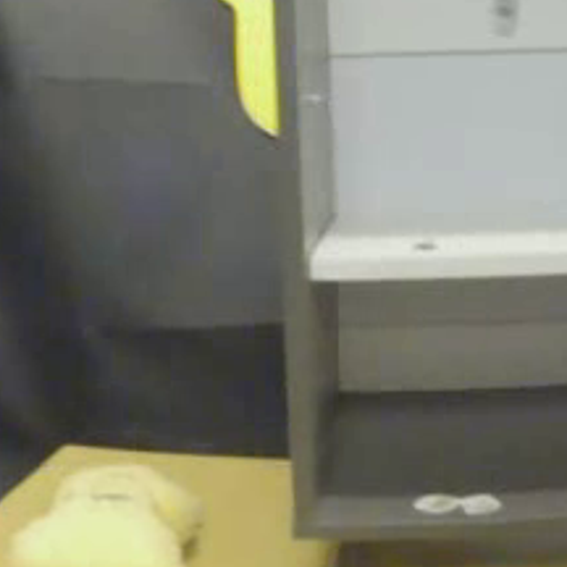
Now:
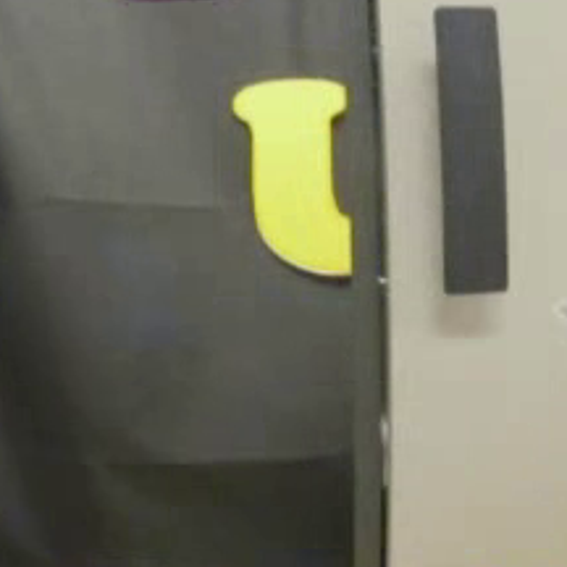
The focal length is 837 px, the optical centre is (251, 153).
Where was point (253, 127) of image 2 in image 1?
[236, 9]
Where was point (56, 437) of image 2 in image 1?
[53, 304]
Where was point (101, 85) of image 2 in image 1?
out of view
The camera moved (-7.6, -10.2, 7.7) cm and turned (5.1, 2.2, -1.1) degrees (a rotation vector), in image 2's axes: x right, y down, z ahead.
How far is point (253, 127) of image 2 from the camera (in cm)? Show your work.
Same point in image 1: (236, 9)
Lens distortion: too large to triangulate
Depth ~ 128.1 cm
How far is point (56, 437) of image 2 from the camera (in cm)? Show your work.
Same point in image 1: (53, 304)
Lens distortion: too large to triangulate
Depth ~ 114.3 cm
